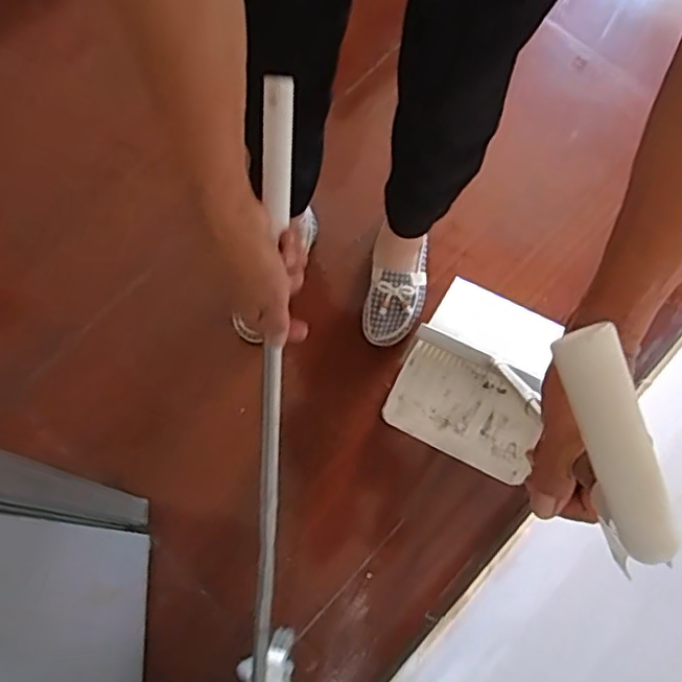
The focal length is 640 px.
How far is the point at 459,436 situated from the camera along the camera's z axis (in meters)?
1.034

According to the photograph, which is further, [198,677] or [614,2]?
[614,2]

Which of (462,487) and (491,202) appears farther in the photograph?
(491,202)

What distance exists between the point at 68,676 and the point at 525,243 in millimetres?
998

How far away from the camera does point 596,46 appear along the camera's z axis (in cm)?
128.3

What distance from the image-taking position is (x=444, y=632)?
79.1cm

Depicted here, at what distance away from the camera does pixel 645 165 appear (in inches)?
14.61

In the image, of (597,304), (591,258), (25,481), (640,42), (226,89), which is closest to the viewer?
(597,304)

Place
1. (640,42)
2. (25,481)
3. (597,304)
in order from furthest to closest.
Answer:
(640,42) > (25,481) > (597,304)

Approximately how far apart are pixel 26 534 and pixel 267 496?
47.6 cm

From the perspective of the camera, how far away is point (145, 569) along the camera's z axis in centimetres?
94.2

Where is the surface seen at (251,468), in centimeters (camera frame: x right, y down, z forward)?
(-14.6, 20.8, 102.3)

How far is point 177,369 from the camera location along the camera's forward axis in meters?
1.027

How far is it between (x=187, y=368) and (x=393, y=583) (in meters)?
0.470

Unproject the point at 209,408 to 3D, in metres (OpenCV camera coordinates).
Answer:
(-0.212, 0.110, 1.017)

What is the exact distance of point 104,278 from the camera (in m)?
1.140

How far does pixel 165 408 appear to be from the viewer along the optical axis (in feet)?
3.297

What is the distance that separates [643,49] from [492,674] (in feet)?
3.896

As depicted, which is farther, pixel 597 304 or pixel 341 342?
pixel 341 342

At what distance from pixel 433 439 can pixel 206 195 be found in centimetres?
67.0

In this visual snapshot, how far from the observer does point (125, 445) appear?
973 millimetres

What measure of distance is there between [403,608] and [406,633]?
3.8cm

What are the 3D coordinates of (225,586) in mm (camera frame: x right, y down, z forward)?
(-181, 384, 968)
